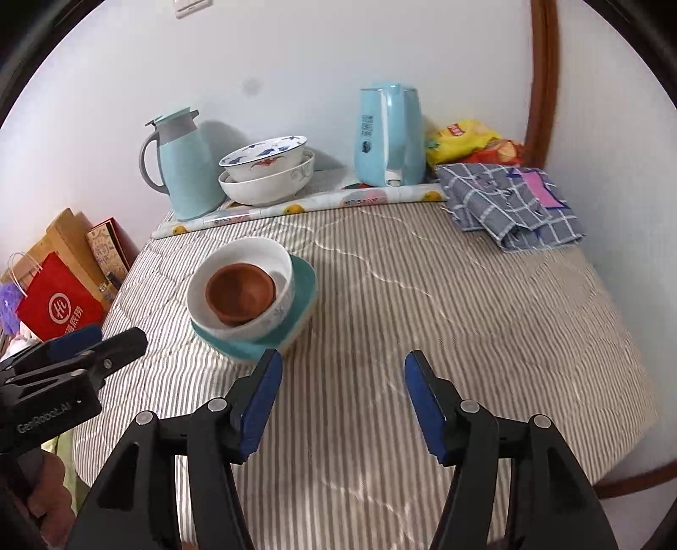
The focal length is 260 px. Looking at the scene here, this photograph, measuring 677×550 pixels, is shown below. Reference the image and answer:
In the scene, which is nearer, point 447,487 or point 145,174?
point 447,487

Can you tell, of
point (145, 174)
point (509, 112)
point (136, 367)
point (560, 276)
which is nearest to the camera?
point (136, 367)

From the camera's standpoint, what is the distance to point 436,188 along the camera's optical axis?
42.5cm

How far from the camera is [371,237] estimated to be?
0.391m

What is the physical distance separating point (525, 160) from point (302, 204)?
63.5 centimetres

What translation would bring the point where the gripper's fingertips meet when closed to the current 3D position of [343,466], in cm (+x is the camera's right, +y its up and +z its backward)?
(-0.1, -12.2, -6.3)

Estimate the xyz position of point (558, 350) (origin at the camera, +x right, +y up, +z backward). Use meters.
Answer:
(0.263, -0.076, -0.232)

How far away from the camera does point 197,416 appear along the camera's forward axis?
68mm

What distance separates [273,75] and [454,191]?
0.443m

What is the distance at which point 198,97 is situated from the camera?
1.330ft

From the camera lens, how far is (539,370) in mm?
224

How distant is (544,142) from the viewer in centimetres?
45.8

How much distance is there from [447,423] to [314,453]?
181 millimetres

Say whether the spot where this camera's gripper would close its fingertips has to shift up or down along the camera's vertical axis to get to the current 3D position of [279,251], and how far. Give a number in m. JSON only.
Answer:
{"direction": "up", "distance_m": 0.076}

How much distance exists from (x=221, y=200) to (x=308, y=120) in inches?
10.42

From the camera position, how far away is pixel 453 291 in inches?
12.25

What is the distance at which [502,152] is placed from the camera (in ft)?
1.303

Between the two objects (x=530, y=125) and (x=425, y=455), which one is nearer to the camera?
(x=425, y=455)

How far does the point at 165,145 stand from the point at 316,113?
32.9cm

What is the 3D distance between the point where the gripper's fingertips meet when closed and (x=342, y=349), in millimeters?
146

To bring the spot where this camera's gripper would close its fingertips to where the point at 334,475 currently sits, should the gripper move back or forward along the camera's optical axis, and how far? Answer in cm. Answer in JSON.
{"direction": "forward", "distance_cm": 5.8}

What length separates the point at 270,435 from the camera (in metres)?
0.215

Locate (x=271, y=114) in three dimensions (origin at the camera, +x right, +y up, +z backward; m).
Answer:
(-0.162, 0.388, -0.470)

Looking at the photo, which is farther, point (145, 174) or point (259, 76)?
point (259, 76)

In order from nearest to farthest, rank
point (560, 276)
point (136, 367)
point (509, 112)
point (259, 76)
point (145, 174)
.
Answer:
1. point (136, 367)
2. point (560, 276)
3. point (145, 174)
4. point (259, 76)
5. point (509, 112)

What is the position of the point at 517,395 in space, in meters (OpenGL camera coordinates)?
(0.182, -0.112, -0.212)

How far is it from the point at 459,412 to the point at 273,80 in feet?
2.040
